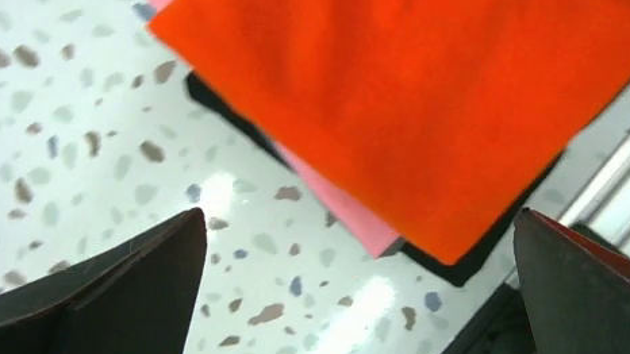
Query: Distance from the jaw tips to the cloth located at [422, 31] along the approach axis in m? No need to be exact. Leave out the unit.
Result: 0.15
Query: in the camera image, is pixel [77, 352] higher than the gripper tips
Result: no
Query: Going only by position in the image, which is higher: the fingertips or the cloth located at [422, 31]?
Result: the cloth located at [422, 31]
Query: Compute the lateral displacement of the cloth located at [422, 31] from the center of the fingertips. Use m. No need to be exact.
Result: 0.03 to the right
